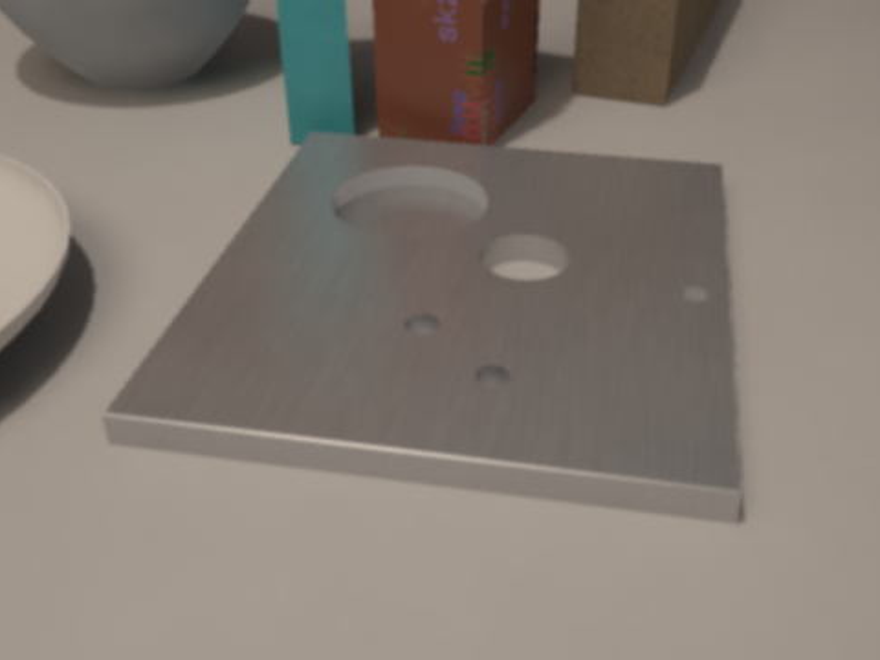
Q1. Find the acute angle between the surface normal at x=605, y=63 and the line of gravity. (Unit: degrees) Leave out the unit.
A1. 90

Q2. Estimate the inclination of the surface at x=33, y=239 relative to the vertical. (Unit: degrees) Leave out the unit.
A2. 57

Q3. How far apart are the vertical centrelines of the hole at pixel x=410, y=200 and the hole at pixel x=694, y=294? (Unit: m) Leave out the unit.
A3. 0.08

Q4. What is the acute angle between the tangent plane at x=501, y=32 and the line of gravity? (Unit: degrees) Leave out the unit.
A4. 0

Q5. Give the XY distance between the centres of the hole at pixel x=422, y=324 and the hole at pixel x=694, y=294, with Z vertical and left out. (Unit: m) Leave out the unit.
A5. 0.07

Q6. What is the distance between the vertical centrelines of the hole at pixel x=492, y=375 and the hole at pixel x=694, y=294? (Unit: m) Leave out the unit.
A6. 0.06

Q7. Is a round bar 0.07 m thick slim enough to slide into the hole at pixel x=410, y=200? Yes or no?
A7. No.

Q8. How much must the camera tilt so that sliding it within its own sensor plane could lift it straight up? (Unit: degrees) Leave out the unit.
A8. 34

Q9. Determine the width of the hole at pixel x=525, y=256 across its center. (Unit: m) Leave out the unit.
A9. 0.02

